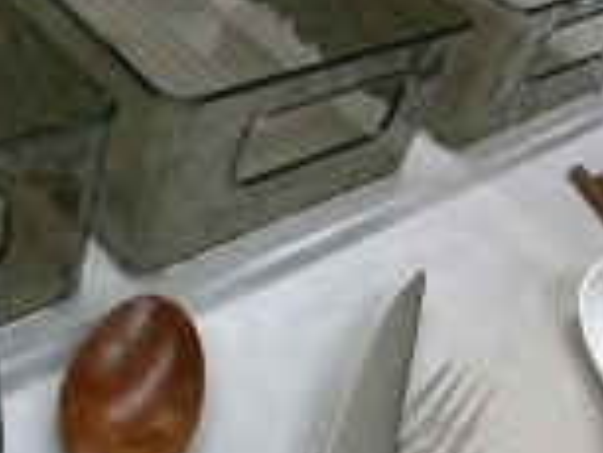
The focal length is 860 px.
* **depth at the point at (561, 163) (mm):** 436
* **real distance the point at (1, 37) to the point at (163, 391) (mm):** 130
* **depth at the point at (526, 183) (mm):** 413
